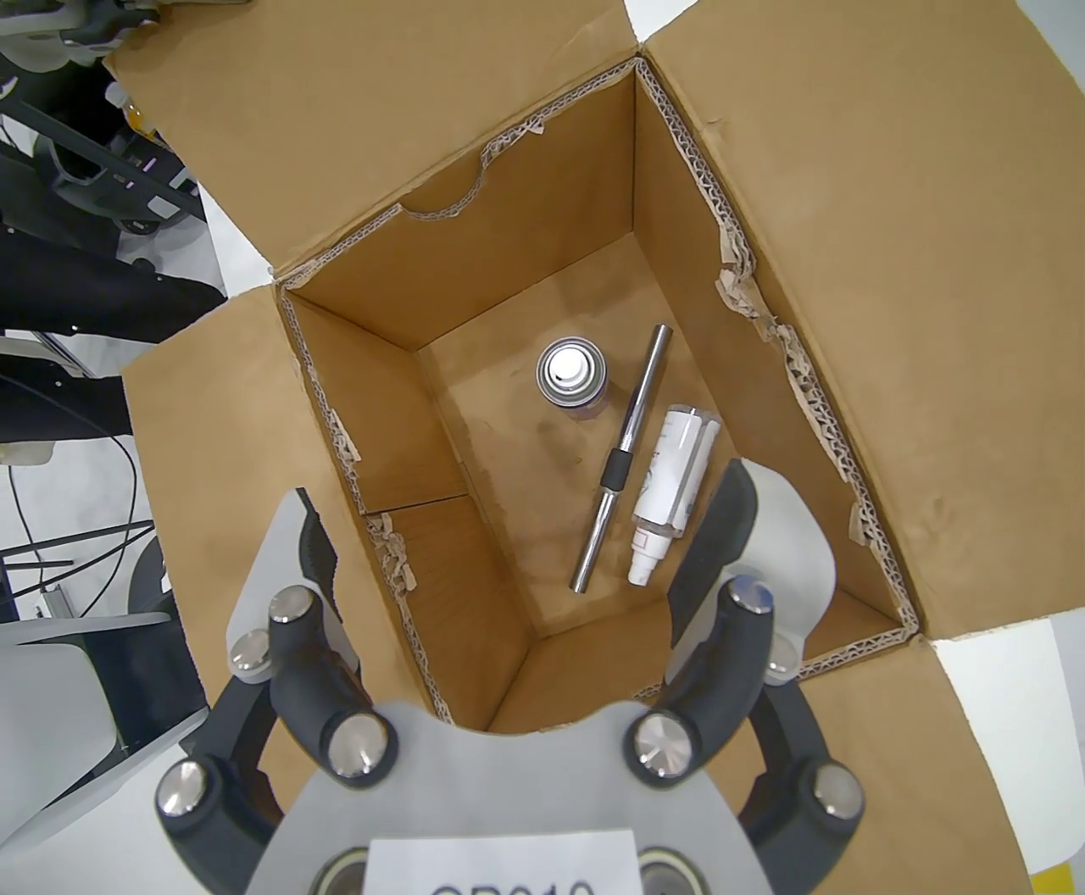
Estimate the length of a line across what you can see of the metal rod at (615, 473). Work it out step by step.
Actual size ≈ 22.7 cm
Opposite edges: (576, 591), (665, 324)
Size in pixels = √((665 - 576)² + (591 - 324)²) = 281 px
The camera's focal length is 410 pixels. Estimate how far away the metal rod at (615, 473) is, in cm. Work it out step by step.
Depth = focal length · actual size / size in pixels = 410 · 22.7 / 281 = 33.1 cm
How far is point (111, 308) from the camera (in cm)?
74.9
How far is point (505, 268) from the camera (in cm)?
32.0
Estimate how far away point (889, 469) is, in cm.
15.5
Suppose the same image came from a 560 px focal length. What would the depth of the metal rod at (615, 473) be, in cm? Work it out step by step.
Depth = focal length · actual size / size in pixels = 560 · 22.7 / 281 = 45.2 cm
